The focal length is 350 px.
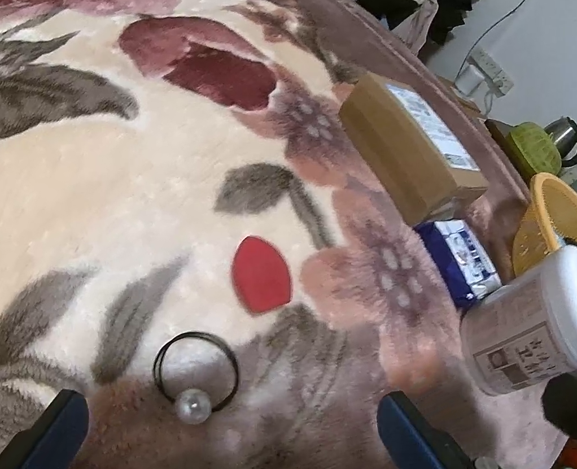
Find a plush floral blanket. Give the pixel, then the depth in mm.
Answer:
(11, 234), 199 mm

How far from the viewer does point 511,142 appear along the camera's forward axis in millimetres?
1027

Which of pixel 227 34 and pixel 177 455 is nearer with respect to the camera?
pixel 177 455

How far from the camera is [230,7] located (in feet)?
1.57

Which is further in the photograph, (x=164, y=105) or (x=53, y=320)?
(x=164, y=105)

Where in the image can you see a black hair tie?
(196,367)

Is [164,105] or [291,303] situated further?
[164,105]

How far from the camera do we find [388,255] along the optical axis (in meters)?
0.30

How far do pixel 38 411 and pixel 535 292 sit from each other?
0.37 m

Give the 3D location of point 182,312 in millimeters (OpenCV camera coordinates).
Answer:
(-71, 52, 222)

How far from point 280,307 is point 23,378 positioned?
186 mm

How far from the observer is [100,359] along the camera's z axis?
18.2cm

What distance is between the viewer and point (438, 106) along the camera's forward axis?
535 mm

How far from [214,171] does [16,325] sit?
19.5 cm

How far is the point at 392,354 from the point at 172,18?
51.3cm

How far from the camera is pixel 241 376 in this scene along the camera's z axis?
218 millimetres

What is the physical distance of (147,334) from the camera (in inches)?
8.04

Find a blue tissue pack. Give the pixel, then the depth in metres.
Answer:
(460,257), 0.336 metres

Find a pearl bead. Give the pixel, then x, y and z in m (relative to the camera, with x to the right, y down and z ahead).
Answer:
(193, 407), at (-0.056, 0.104, 0.186)

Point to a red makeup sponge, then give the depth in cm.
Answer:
(262, 282), 23.2 cm

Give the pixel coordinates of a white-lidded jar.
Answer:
[537,314]

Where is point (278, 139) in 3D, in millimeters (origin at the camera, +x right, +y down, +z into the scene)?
(-8, -94, 339)

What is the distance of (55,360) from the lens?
6.59 inches
